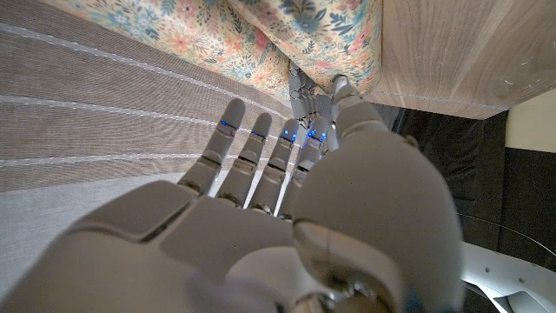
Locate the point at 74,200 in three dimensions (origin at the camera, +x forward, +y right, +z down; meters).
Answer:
(0.452, -0.484, 0.080)

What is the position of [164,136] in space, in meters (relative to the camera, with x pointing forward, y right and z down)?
(0.565, -0.341, -0.074)

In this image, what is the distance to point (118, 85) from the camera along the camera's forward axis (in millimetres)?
456

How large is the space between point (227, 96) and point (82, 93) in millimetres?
369

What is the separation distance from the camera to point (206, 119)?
0.649 meters

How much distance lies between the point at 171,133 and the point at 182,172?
0.413 ft

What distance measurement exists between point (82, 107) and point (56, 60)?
85 mm

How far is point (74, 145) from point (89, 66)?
0.162m

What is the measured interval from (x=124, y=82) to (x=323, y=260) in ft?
1.964

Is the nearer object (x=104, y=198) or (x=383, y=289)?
(x=383, y=289)

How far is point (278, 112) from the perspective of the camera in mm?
925

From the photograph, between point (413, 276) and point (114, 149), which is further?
point (114, 149)

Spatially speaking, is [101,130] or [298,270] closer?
[298,270]

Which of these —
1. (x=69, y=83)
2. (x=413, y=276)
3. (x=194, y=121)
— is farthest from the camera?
(x=194, y=121)

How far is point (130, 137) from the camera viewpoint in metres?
0.501

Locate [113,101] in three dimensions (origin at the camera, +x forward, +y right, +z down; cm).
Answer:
(45.6, -39.6, -13.5)

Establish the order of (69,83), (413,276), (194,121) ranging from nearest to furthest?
(413,276)
(69,83)
(194,121)

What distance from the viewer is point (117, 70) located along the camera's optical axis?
0.446m

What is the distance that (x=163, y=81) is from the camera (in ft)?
1.723

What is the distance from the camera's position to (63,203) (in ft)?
1.440

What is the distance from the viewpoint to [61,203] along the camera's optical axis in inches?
17.17

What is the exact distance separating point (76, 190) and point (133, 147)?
144 mm

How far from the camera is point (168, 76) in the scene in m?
0.531
